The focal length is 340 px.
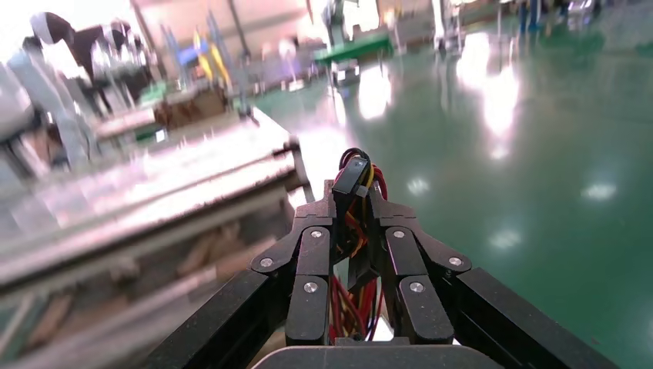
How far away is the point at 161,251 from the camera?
1.47 m

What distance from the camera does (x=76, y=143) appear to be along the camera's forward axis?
5.777 ft

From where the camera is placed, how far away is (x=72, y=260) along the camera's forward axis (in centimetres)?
80.1

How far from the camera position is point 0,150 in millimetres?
1714

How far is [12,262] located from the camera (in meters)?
0.83

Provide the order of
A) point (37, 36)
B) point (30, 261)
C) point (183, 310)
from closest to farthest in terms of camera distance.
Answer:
point (30, 261) → point (183, 310) → point (37, 36)

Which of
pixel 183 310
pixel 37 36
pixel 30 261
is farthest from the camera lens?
pixel 37 36

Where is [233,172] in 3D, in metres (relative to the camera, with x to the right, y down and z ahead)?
(-0.275, -0.045, 0.973)

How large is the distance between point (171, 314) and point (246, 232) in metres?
0.44

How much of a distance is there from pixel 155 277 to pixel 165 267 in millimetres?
56

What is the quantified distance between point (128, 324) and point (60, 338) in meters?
0.24

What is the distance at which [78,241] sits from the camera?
0.85 m

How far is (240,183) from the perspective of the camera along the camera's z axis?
926 mm

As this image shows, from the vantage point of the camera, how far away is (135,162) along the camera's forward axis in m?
1.25

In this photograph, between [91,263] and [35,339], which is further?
[35,339]

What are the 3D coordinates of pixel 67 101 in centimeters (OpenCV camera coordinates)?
(-139.5, -46.5, 177.4)

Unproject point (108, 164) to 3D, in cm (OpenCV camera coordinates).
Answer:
(-85.1, -9.0, 128.6)

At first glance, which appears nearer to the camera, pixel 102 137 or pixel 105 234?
pixel 105 234

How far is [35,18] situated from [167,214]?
1.59 meters

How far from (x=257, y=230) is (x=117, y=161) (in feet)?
2.01

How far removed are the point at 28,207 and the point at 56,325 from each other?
0.43 metres

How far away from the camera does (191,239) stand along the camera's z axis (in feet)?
4.95
